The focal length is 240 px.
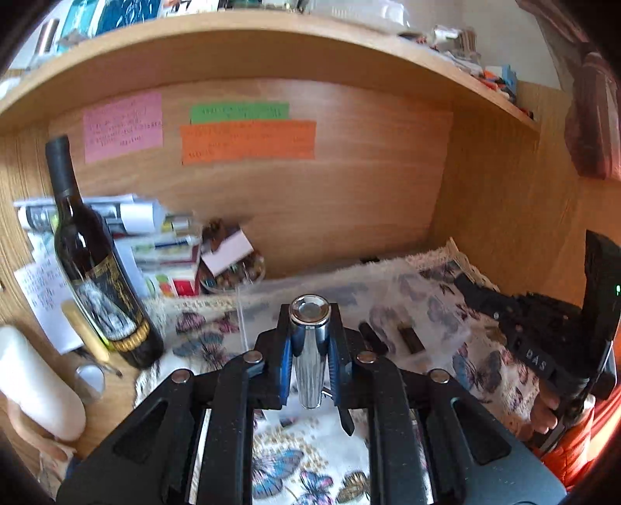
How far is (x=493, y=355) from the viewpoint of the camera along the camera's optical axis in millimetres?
254

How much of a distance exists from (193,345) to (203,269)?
0.11 m

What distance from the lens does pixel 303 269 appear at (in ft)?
1.57

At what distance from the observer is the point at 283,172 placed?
1.209 feet

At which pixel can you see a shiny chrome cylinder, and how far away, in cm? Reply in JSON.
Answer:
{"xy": [309, 350], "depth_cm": 9.8}

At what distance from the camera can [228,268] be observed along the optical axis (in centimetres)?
34.2

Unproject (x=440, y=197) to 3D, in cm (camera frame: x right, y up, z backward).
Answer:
(30.3, 12.5, -49.2)

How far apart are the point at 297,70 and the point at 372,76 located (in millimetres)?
88

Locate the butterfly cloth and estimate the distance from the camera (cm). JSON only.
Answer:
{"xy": [485, 369], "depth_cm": 24.6}

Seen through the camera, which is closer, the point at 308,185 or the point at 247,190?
the point at 247,190

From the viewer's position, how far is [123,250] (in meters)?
0.21

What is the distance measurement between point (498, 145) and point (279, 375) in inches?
19.48

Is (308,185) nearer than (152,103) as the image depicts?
No

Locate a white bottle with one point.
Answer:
(35, 385)

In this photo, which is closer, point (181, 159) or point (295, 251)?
point (181, 159)

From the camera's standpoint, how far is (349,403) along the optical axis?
6.6 cm

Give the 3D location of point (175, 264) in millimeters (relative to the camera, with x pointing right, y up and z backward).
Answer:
(-171, -17, -267)

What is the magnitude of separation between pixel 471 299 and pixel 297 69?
304mm

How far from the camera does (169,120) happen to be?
26.0cm

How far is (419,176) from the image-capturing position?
1.491 ft
